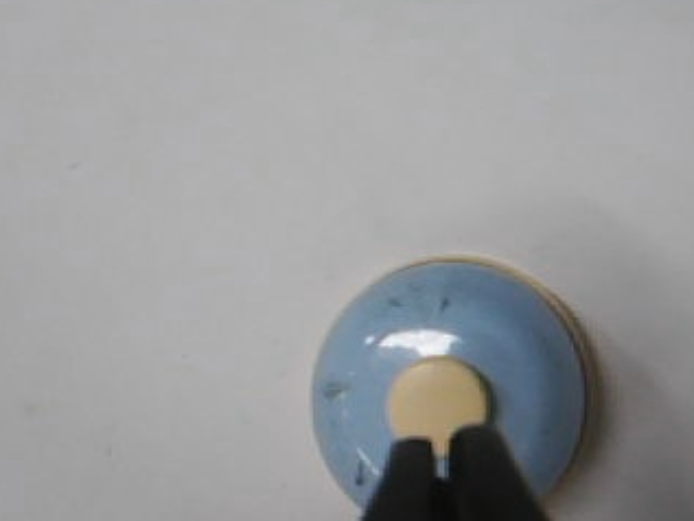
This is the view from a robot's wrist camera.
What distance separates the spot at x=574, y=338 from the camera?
approximately 23.6 cm
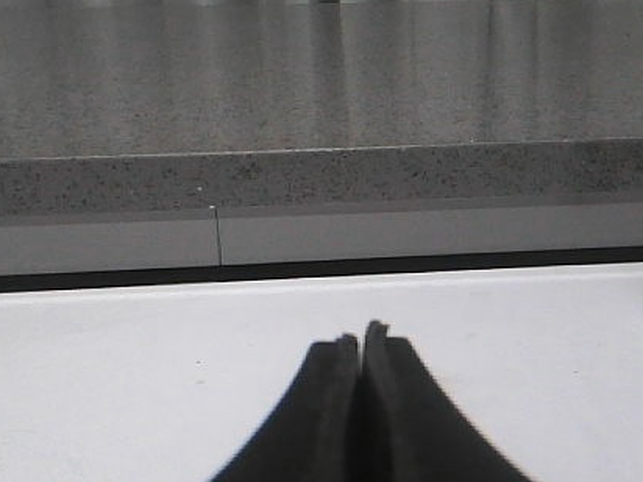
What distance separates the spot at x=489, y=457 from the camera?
approximately 8.3 cm
